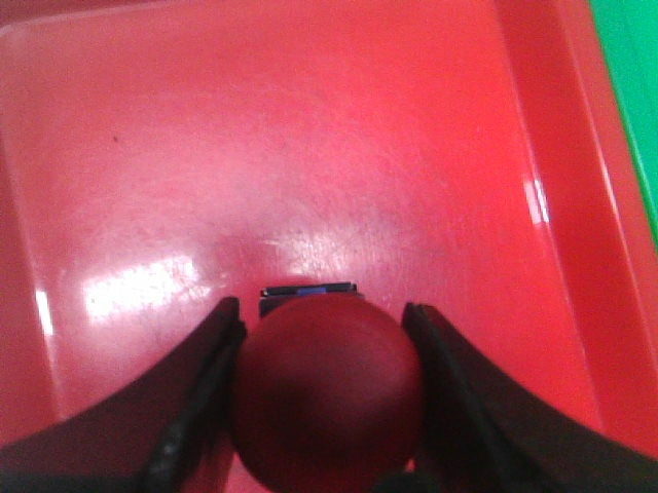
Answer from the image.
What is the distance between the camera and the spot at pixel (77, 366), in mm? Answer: 191 millimetres
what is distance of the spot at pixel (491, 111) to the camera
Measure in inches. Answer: 9.0 inches
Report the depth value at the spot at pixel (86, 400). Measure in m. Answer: 0.191 metres
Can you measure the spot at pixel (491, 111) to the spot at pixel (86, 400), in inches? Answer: 8.0 inches
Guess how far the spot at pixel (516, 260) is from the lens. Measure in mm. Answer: 220 millimetres
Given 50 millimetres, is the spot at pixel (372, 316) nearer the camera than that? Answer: no
